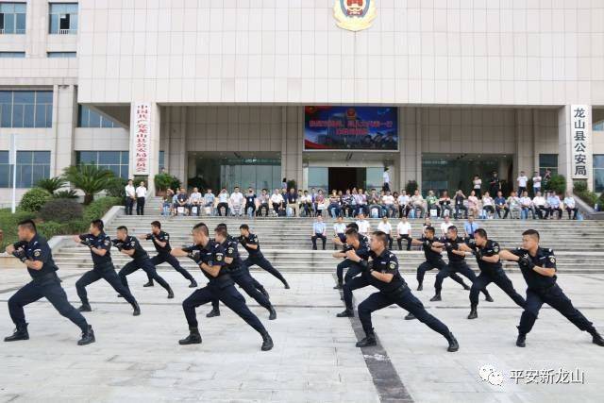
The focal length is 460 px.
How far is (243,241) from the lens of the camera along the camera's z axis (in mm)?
11250

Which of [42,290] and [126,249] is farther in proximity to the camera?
[126,249]

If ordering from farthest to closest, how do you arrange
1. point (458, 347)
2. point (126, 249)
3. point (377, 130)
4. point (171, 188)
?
point (377, 130) > point (171, 188) > point (126, 249) > point (458, 347)

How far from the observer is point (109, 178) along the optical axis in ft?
82.6

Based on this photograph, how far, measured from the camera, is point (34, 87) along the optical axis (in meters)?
35.6

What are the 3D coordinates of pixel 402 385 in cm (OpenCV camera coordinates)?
(110, 202, 507)

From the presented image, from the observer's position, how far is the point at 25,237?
6.77 metres

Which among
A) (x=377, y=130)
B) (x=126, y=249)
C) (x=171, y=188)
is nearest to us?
(x=126, y=249)

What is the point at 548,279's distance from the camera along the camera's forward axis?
6738mm

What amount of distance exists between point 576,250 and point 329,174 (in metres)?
18.6

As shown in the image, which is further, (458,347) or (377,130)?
(377,130)

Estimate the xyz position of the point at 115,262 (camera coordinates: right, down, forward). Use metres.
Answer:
(-6.80, 2.24, 16.84)

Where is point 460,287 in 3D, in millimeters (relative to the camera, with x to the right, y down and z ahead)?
(4412, 2397, 12891)

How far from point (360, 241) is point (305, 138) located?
2378 cm

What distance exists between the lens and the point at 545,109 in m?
33.0

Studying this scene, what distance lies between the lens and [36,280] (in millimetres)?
6805

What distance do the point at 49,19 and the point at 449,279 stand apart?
39.7 m

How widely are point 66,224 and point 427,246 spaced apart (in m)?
16.0

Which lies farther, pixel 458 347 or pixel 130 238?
pixel 130 238

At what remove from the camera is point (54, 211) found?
67.3 ft

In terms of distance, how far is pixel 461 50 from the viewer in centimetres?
2791

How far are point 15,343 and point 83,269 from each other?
33.8ft

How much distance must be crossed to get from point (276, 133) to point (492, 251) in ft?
87.6
